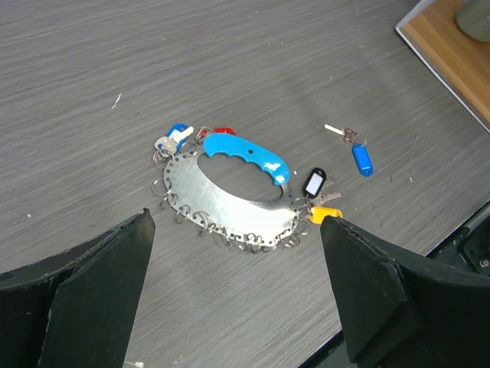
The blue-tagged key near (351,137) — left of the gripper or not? no
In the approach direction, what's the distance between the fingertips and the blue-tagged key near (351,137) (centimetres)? 24.9 cm along the approach axis.
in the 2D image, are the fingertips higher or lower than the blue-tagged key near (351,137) In the 2D image, the fingertips appear lower than the blue-tagged key near (351,137).
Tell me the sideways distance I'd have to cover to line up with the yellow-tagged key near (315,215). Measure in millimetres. 94 mm to the right, roughly.
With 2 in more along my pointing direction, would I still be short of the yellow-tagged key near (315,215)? yes
